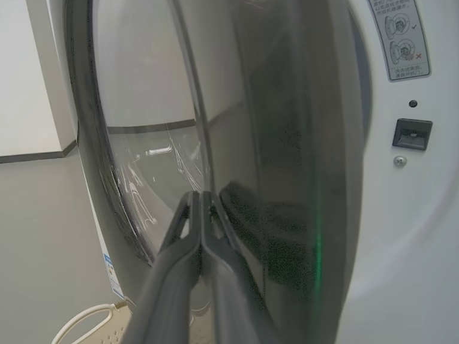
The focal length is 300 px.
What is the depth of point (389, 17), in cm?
17.9
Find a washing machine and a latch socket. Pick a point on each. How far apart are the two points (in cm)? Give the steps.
Washing machine: pixel (455, 225), depth: about 17.9 cm
Latch socket: pixel (413, 135), depth: about 19.2 cm
Difference across the image: about 6.0 cm
Depth difference = 19.2 - 17.9 = 1.3 cm
Total distance = sqrt(difference across the image^2 + depth difference^2) = sqrt(6.0^2 + 1.3^2) = 6.1 cm
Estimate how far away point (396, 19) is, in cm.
17.7
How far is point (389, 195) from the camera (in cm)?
21.3
